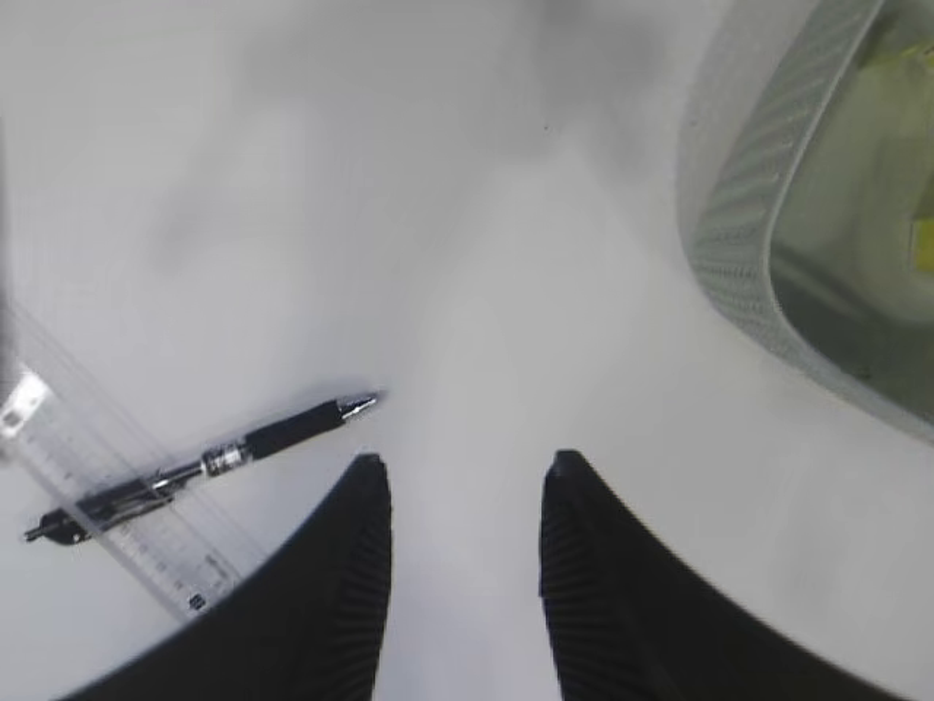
Please report the distance between the fingertips and the ruler seen at (104, 491). Measure in inches. Roughly is fine. Leave out the unit.
Answer: 9
How far does the TCP still need to travel forward to reach the level of the basket seen at (759, 219), in inches? Roughly is fine. Leave out the unit.
Answer: 4
Would a move to the left bring the gripper in line with the basket seen at (759, 219)? Write 1 for yes and 0 for no.
Answer: 0
how much further does the gripper need to advance to be level with the pen seen at (276, 435)
Measure in inches. Roughly is fine. Leave out the unit.
Answer: 6
can u tell if the pen seen at (276, 435) is left or right of gripper
Answer: left
